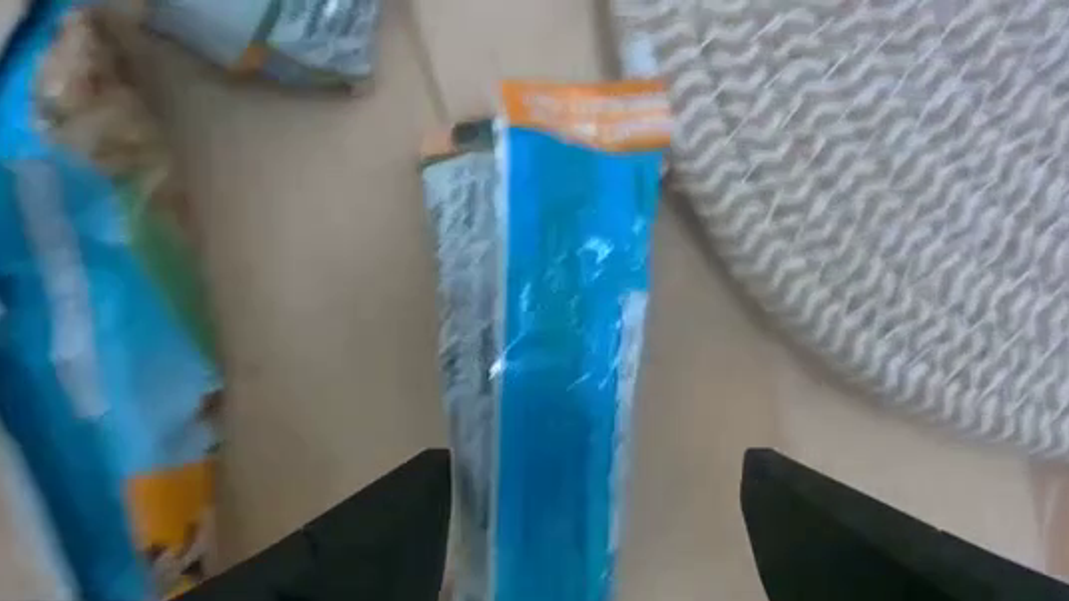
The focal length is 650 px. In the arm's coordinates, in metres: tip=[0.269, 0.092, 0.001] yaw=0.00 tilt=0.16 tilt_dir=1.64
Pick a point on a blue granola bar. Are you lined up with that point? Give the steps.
Blue granola bar: at (565, 380)
Spot straight below the gripper: (600, 475)
Gap right in the image: about -0.007 m
Gap up in the image: about 0.019 m
Image right, in the arm's axes = (cos(yaw), sin(yaw)) = (cos(0.00), sin(0.00)) = (1.000, 0.000)
Image up, in the arm's axes = (-sin(yaw), cos(yaw)) = (0.000, 1.000)
Move = gap right * image right + gap up * image up = -0.007 * (1.000, 0.000) + 0.019 * (0.000, 1.000) = (-0.007, 0.019) m
Goal = tip + move = (0.269, 0.092) + (-0.007, 0.019) = (0.262, 0.111) m
Distance to move = sqrt((-0.007)^2 + 0.019^2) = 0.02025 m
Lined up (within 0.02 m)? 0.02025 >= 0.02, so no
